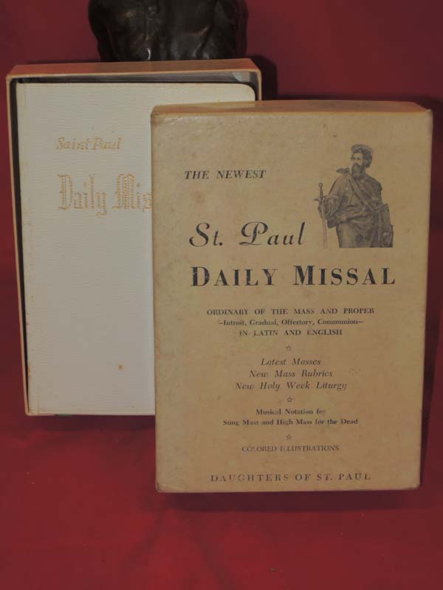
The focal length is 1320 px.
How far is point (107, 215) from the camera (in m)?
0.631
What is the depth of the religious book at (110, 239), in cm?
65.6
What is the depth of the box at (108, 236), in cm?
65.6
